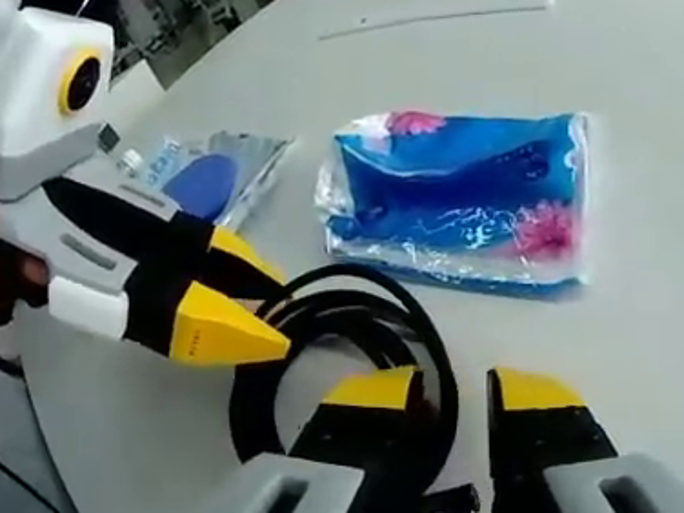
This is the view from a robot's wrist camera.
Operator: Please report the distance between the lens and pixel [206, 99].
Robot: ~51.6 centimeters.
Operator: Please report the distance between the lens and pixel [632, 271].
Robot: ~12.4 centimeters.
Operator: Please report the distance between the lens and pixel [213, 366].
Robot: ~20.6 centimeters.
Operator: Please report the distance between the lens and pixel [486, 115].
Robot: ~22.0 centimeters.
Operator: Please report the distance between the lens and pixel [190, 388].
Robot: ~20.5 centimeters.
